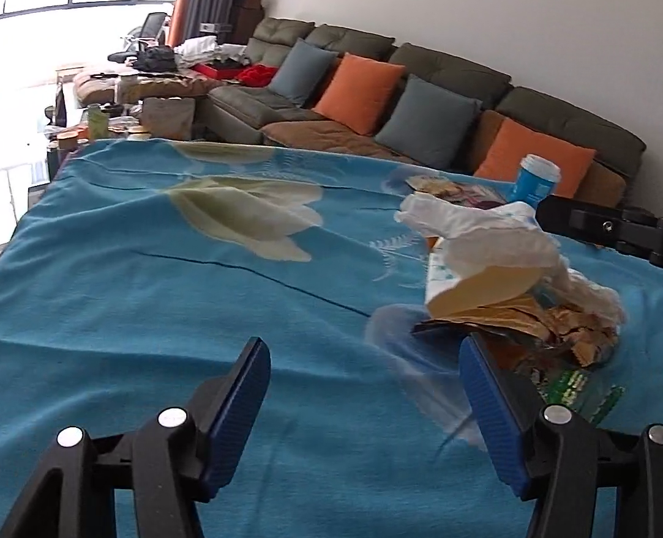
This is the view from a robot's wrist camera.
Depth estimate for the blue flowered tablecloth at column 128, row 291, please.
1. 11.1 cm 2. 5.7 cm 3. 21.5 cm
3
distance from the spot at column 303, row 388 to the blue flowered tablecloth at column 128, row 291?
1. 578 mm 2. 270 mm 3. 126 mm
3
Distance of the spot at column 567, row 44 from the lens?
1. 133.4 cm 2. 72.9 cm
1
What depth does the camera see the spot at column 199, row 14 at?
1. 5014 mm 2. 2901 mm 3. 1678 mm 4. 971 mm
2
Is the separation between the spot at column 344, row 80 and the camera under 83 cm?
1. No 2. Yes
1
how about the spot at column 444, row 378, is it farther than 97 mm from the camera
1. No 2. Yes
2
